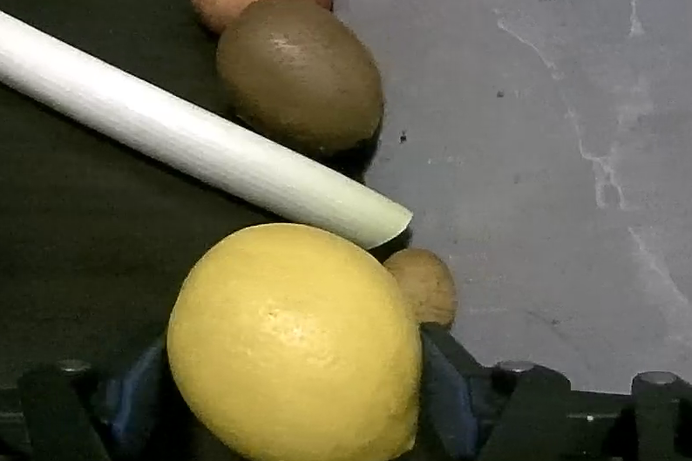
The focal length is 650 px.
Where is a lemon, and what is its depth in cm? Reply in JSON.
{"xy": [295, 349], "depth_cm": 11.5}
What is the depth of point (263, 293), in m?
0.121
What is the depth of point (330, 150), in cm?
22.5
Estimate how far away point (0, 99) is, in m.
0.212
